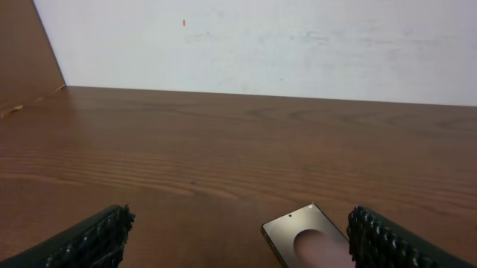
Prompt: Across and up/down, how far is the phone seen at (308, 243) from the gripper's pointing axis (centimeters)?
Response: right: 7.3 centimeters, down: 14.4 centimeters

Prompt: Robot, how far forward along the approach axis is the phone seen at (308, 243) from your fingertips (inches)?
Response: approx. 4.2 inches

